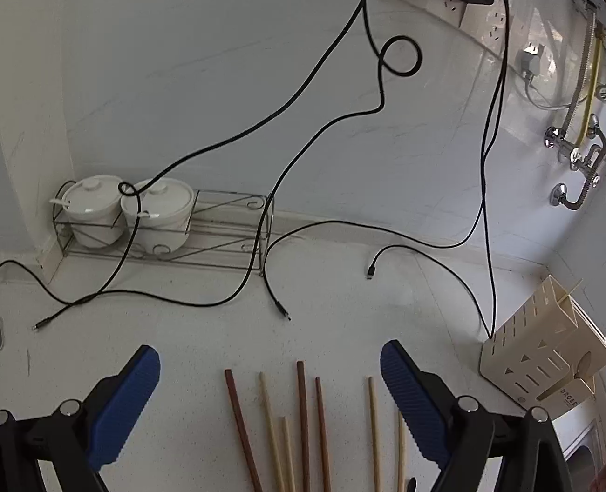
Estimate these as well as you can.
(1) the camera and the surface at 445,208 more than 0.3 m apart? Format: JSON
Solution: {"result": true}
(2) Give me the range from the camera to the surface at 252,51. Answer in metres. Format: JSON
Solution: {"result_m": 0.290}
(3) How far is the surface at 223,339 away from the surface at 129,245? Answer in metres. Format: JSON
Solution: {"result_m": 0.164}
